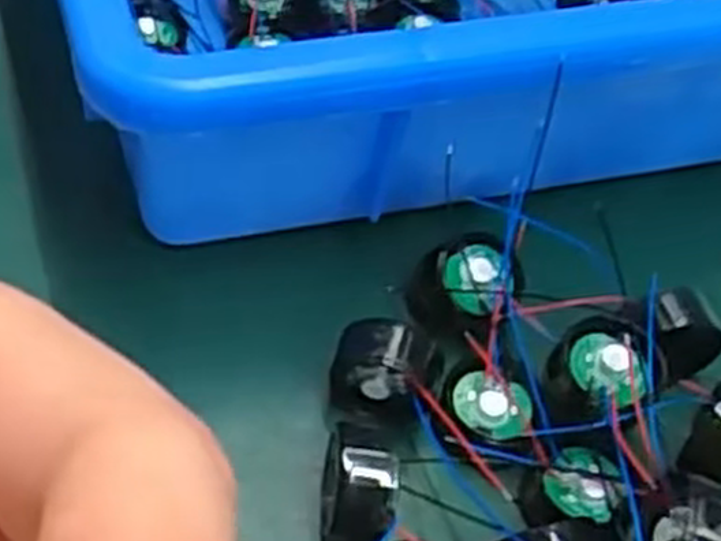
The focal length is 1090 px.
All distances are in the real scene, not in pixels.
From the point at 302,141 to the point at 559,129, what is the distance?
6.2cm

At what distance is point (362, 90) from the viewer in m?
0.204

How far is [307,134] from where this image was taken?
0.212 meters

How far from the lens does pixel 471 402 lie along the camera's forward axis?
0.728ft

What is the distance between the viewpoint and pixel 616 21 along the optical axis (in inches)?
8.67

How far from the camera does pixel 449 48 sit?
0.210 meters

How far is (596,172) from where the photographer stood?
0.276 meters

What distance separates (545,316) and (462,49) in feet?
0.195

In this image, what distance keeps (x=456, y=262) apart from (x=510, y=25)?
51 mm

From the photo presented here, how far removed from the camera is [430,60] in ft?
0.683

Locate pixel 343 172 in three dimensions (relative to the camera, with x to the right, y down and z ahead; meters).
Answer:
(-0.004, -0.021, 0.232)

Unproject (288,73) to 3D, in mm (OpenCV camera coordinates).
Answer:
(-13, -36, 197)

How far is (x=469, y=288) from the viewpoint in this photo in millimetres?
235

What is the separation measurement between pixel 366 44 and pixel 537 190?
86mm

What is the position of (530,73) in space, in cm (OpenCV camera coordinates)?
(3.2, -3.8, 21.4)

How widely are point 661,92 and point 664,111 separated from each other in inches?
0.43

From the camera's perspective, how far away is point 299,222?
0.250 meters
